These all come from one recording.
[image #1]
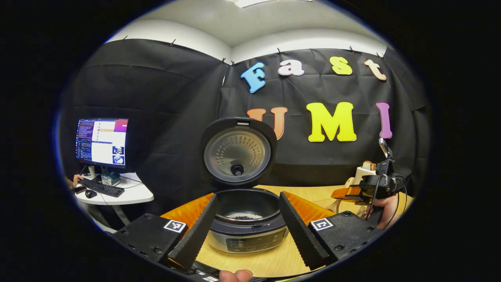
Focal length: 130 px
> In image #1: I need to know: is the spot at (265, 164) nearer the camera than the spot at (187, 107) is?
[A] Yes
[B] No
[A] Yes
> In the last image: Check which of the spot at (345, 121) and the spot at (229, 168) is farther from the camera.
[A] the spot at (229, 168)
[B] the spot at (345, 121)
[B] the spot at (345, 121)
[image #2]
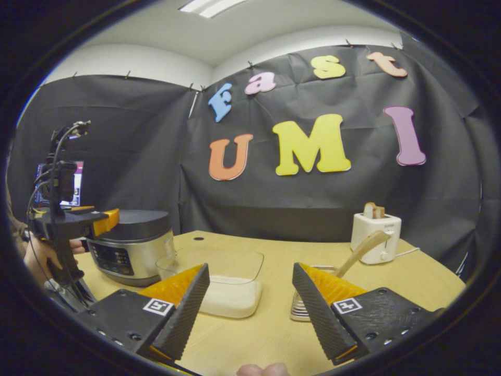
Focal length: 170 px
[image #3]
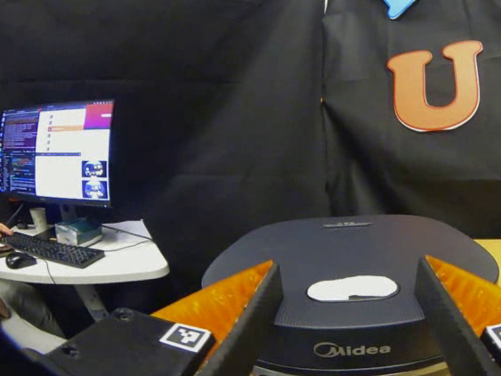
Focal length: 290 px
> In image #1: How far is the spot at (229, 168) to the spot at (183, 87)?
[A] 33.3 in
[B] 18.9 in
[A] 33.3 in
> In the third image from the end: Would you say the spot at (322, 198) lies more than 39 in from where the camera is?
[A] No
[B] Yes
[A] No
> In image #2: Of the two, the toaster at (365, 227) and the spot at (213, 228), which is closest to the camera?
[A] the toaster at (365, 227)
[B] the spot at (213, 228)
[A] the toaster at (365, 227)
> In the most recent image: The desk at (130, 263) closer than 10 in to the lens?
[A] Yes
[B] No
[B] No
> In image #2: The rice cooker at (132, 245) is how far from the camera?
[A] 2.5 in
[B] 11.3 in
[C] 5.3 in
[B] 11.3 in
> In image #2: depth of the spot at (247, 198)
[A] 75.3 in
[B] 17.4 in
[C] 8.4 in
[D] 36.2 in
[D] 36.2 in
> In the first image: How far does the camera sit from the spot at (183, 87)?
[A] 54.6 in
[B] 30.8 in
[B] 30.8 in
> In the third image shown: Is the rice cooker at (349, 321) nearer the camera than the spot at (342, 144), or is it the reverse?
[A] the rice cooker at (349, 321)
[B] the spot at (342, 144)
[A] the rice cooker at (349, 321)
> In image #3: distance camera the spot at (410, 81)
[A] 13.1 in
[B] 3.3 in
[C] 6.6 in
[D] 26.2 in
[D] 26.2 in
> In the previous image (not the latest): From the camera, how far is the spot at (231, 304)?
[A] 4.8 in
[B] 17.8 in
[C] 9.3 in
[C] 9.3 in
